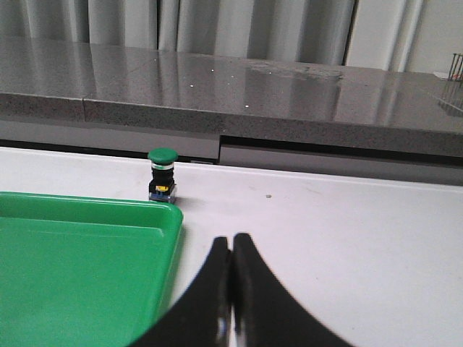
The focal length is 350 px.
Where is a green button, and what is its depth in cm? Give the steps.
Position in the image: (160, 155)
Opposite edges: (148, 155), (177, 155)
Size in the image = 177 - 148 = 29 px
True size ≈ 3.7 cm
Distance = focal length * true size / size in the image = 350 * 3.7 / 29 = 44.7 cm
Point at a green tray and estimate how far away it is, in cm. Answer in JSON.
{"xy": [85, 262], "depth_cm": 38.7}
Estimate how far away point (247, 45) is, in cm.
113.8
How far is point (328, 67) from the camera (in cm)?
110.0
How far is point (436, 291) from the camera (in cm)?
38.4
